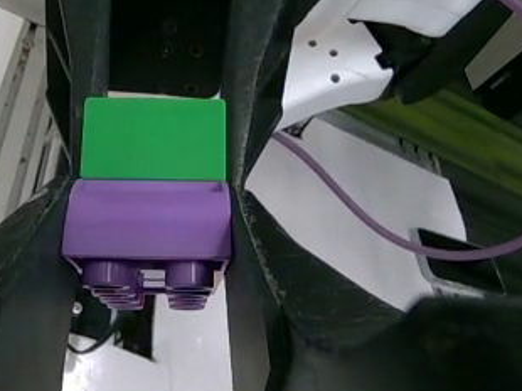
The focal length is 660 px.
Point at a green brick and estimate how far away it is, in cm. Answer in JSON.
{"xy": [137, 137], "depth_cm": 14.6}
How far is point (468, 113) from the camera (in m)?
3.202
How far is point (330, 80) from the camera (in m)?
0.501
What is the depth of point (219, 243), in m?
0.125
